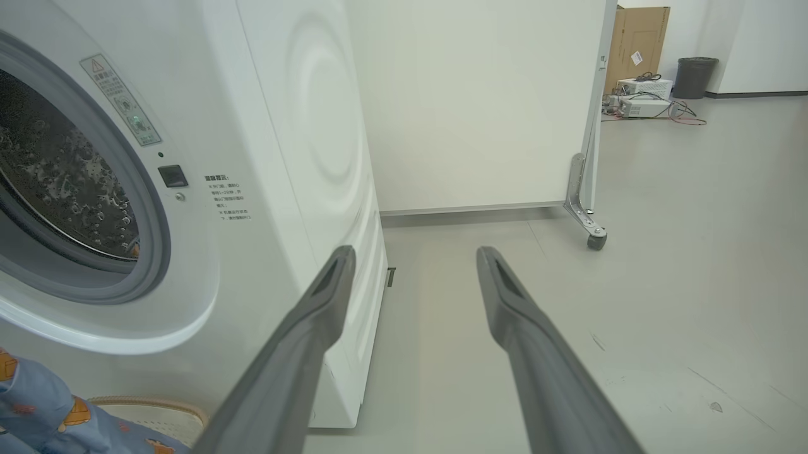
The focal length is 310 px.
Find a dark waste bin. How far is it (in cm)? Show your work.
Location: (697, 67)
Edge pixels: (677, 74), (709, 80)
Size in the image = sqrt((709 - 677)^2 + (80 - 74)^2) = 33 px
Physical size: about 28.2 cm
Distance = focal length * physical size / size in the image = 310 * 28.2 / 33 = 264.9 cm
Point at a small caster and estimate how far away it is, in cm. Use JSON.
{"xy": [596, 241], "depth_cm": 87.2}
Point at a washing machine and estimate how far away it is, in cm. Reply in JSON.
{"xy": [189, 193], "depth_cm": 29.7}
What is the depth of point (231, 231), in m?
0.298
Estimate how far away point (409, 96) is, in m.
0.857
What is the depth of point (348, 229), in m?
0.517
